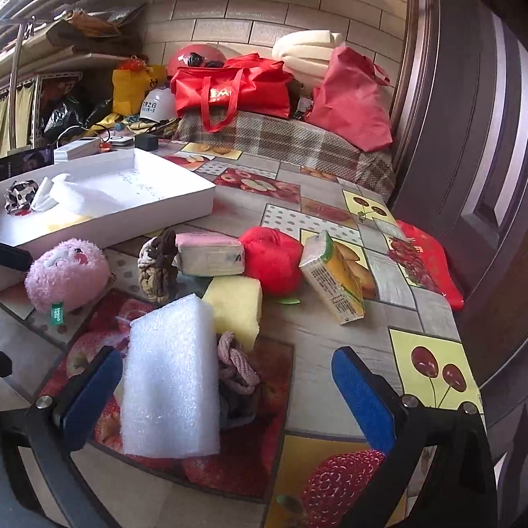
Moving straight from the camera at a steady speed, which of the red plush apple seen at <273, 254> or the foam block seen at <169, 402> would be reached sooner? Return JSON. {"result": "the foam block"}
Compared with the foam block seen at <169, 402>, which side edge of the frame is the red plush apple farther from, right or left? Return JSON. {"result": "left"}
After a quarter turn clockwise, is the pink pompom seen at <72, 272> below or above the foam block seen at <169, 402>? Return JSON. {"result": "above"}
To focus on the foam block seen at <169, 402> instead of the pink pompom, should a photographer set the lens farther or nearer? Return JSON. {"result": "nearer"}
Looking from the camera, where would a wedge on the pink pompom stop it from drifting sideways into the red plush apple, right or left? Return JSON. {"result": "right"}
